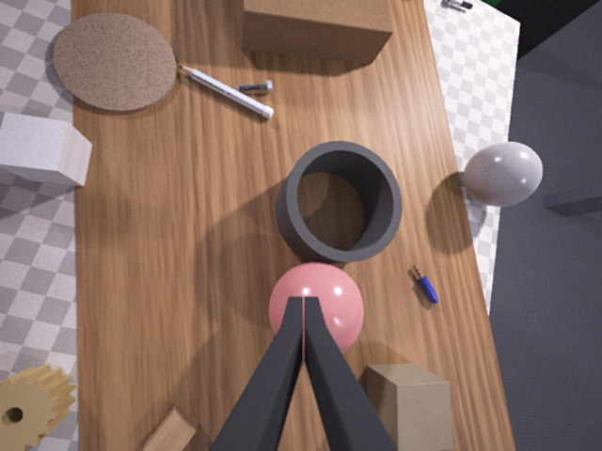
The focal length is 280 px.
estimated depth of the plug at (426,286) (mm)	254
range offset the pencil at (229,92) behind the gear at (37,405) (mm)	75
the ball at (332,299) observed depth (mm)	170
the block at (173,431) camera depth (mm)	183
point-to-point distance the ball at (332,299)–the plug at (426,286) (mm)	127
Euclidean the gear at (37,405)–the block at (173,431) (mm)	79
